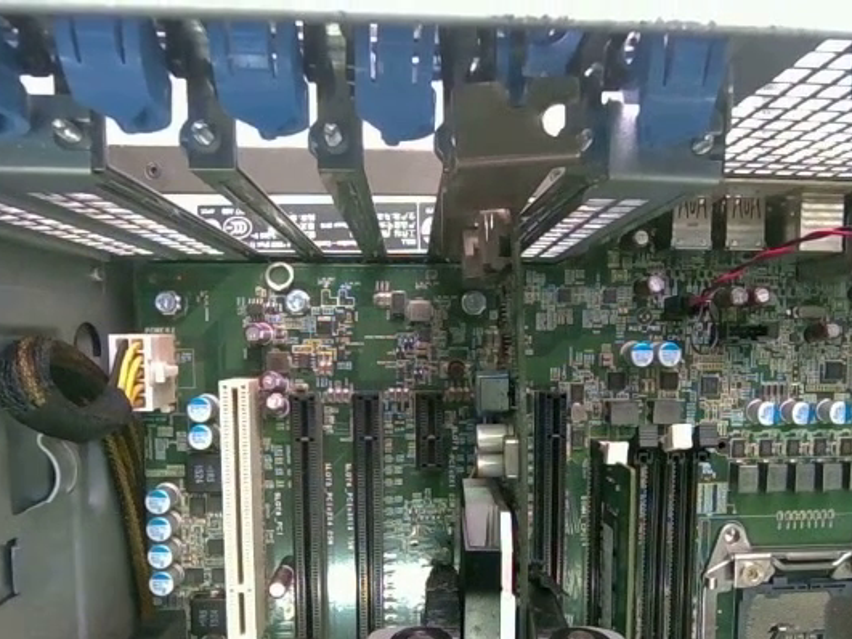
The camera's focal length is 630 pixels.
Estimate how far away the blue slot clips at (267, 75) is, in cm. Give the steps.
Actual size ≈ 1.2 cm
Endpoints: (217, 84), (301, 70)
Size in pixels = √((301 - 217)² + (84 - 70)²) = 85 px
Depth = focal length · actual size / size in pixels = 630 · 1.2 / 85 = 8.9 cm
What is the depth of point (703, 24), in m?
0.064
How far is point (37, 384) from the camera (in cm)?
14.4
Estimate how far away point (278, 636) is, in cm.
21.5
